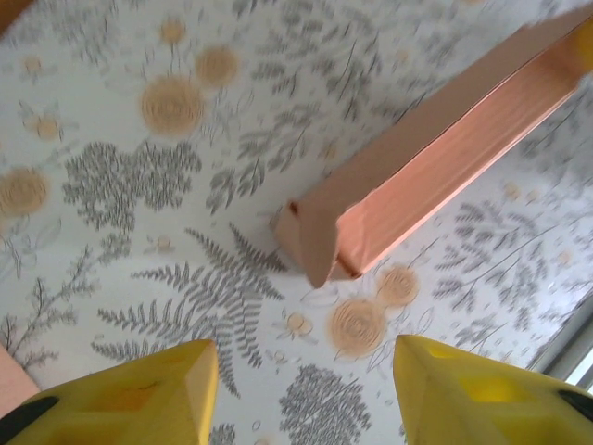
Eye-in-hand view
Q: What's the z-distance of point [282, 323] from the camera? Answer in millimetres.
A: 239
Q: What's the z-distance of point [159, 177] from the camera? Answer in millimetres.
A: 235
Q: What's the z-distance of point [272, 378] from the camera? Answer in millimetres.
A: 234
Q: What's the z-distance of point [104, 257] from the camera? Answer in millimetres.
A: 224
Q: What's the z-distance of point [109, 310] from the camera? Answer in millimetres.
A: 221
